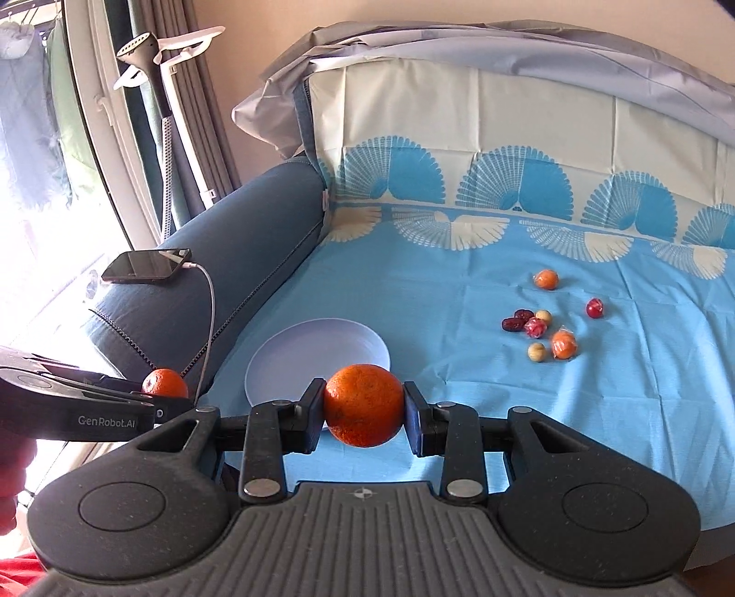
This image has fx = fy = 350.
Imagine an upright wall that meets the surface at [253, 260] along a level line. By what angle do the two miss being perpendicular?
About 79°.
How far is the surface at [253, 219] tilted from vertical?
About 45°.
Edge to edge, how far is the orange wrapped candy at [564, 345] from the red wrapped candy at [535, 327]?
About 0.9 in.
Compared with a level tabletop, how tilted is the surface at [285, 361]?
About 12°.
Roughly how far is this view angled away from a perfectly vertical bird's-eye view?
About 52°.
